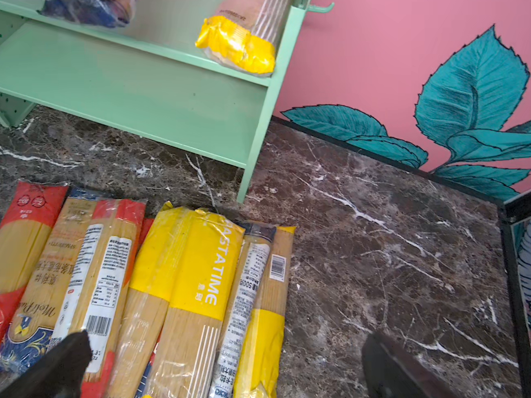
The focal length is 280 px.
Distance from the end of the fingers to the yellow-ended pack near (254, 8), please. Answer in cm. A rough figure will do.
~29cm.
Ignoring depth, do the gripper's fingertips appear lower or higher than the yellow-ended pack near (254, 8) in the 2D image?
Lower.
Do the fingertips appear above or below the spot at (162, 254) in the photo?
Below.
